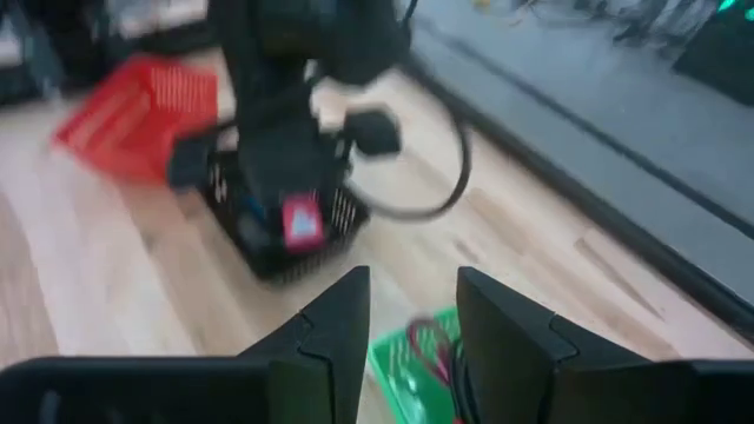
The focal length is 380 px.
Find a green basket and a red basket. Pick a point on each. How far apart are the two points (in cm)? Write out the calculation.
Green basket: pixel (417, 395), depth ≈ 26.3 cm
Red basket: pixel (153, 104), depth ≈ 48.7 cm
Gap in the image plane ≈ 41.2 cm
Depth gap = 48.7 - 26.3 = 22.4 cm
Straight-line distance = sqrt(gap in the image plane^2 + depth gap^2) = sqrt(41.2^2 + 22.4^2) = 46.9 cm
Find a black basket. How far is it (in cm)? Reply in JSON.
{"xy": [278, 266], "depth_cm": 34.9}
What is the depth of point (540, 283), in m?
0.38
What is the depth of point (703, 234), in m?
1.51
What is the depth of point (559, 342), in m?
0.06
